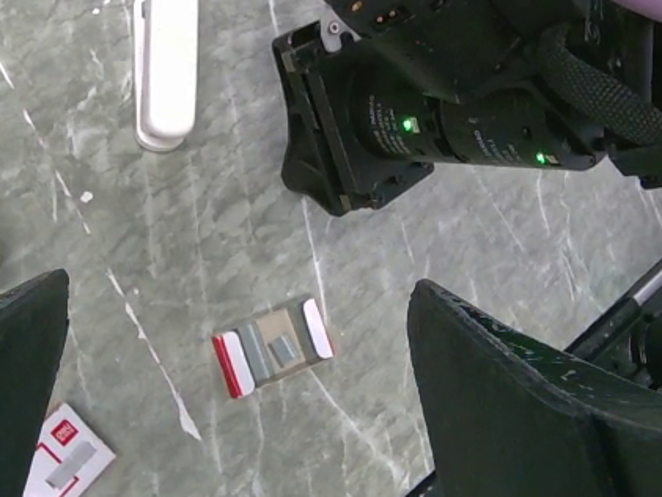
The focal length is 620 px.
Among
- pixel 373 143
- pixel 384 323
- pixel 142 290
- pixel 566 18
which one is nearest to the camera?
pixel 566 18

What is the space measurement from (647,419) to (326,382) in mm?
326

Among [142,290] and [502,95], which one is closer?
[502,95]

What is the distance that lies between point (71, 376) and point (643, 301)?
0.460m

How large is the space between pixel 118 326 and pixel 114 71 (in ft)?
0.510

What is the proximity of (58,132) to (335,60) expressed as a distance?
0.168 m

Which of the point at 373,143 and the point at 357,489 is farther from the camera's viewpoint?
the point at 357,489

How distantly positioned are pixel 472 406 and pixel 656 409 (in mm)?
34

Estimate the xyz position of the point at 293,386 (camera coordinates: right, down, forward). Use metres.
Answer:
(-0.024, 0.083, 0.378)

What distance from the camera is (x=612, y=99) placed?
19.9 cm

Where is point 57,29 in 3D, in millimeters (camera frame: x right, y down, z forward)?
(-165, -133, 349)

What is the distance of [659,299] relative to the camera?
54.9 cm

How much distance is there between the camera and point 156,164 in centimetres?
36.3

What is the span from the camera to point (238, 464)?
35.2cm

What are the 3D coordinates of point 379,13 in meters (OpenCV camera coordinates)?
(0.015, -0.073, 0.190)

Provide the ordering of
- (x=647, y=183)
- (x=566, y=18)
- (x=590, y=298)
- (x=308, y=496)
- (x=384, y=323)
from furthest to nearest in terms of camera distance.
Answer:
(x=590, y=298) > (x=384, y=323) > (x=308, y=496) > (x=647, y=183) > (x=566, y=18)

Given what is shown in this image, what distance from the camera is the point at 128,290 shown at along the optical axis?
34.0cm

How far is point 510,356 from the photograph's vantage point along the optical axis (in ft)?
0.322

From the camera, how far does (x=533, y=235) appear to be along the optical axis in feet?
1.665

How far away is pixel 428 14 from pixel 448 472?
0.132 m

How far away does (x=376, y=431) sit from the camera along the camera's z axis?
0.401m

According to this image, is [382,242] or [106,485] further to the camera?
[382,242]

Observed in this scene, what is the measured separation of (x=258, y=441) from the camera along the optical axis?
0.361m
